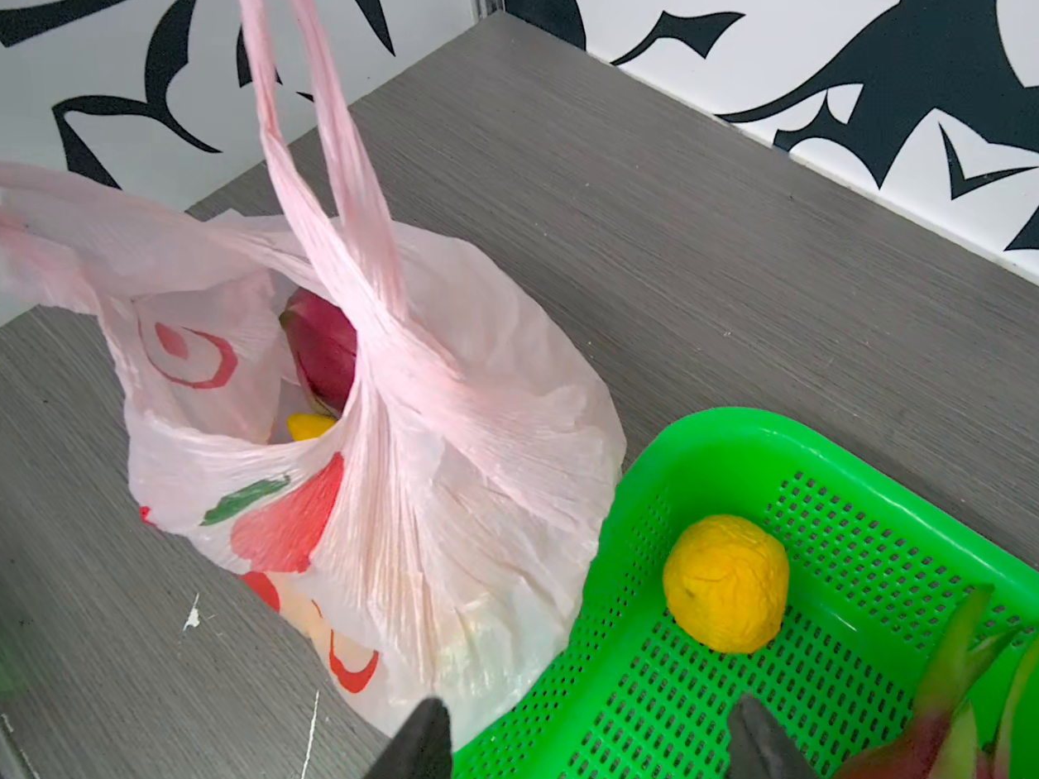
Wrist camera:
**Question:** the yellow fruit located at <725, 578> how wide
**Answer:** About 2.6 inches.

**Question:** Who's closer to the camera, the yellow fruit located at <725, 578> or the pink bag located at <410, 530>?
**Answer:** The pink bag.

**Question:** distance the pink bag located at <410, 530> and the yellow fruit located at <725, 578>
**Answer:** About 6.5 inches.

